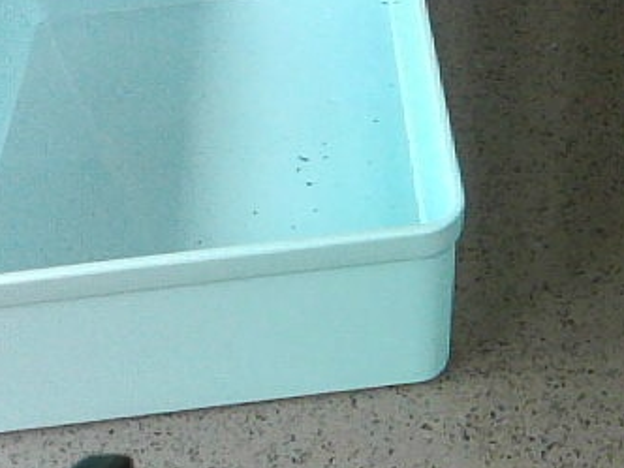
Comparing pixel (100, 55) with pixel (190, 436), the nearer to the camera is pixel (190, 436).
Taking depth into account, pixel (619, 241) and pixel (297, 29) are 24 cm apart.
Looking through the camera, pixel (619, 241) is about 40 cm away.
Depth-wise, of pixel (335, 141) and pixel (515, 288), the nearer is pixel (515, 288).
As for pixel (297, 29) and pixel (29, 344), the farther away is pixel (297, 29).
